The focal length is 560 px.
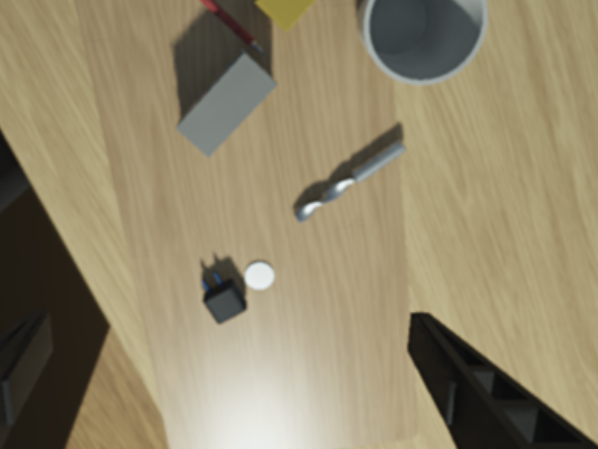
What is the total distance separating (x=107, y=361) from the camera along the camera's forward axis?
4.921 feet

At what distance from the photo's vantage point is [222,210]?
47.2 centimetres

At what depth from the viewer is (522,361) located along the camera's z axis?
1.844 feet

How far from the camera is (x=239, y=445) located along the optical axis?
55.9 cm

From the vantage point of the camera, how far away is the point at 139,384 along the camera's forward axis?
153.6 centimetres

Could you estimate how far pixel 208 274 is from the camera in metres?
0.49

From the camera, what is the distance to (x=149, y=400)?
1.56 metres

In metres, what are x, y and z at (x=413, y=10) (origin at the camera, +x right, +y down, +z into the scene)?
(0.087, -0.164, 0.429)

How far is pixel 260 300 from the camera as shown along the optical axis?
0.51 meters

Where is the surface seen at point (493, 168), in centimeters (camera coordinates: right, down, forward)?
(16.0, -4.8, 48.9)
